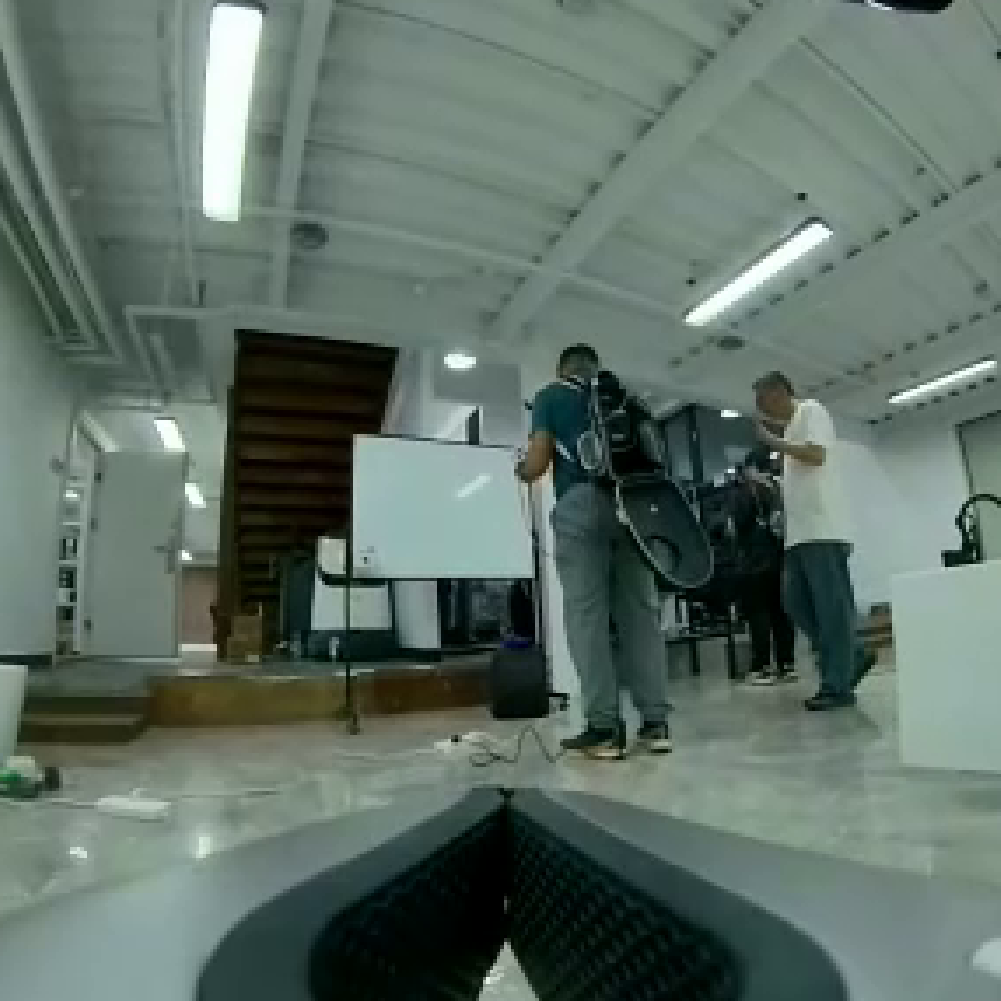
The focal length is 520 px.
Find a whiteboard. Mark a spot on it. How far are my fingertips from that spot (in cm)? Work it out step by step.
Where the fingertips would meet: pixel (540, 789), depth ≈ 11.0 cm
Whiteboard: pixel (435, 509), depth ≈ 309.7 cm
Forward = object depth − fingertip depth = 309.7 − 11.0 = 298.7 cm
Right of the fingertips ≈ -41.7 cm
Down from the fingertips ≈ -28.2 cm
Total distance = √(forward² + right² + down²) = √(298.7² + (-41.7)² + (-28.2)²) = 302.9 cm
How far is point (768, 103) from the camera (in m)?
1.908
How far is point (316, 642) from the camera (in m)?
3.873
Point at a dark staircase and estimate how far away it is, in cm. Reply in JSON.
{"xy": [302, 397], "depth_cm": 404.2}
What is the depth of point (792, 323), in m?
3.573
